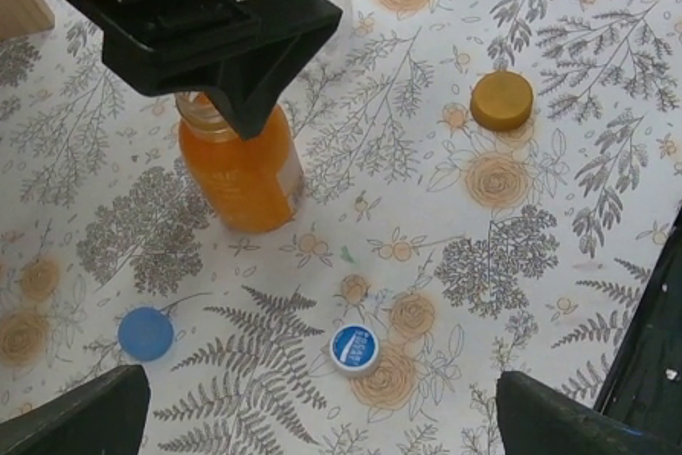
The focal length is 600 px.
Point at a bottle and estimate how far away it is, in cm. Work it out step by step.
Location: (250, 179)
Opposite edges: (190, 172), (293, 142)
Span in pixels = √((293 − 190)² + (172 − 142)²) = 107 px
Physical span ≈ 6.1 cm
Distance = focal length × physical span ÷ span in pixels = 600 × 6.1 ÷ 107 = 34.2 cm
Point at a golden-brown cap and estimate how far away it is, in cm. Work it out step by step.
Location: (501, 106)
Opposite edges: (494, 131), (509, 72)
Span in pixels = √((509 − 494)² + (131 − 72)²) = 61 px
Physical span ≈ 4.2 cm
Distance = focal length × physical span ÷ span in pixels = 600 × 4.2 ÷ 61 = 41.3 cm
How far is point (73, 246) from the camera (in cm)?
40.6
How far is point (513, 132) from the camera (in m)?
0.394
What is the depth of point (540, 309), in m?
0.356
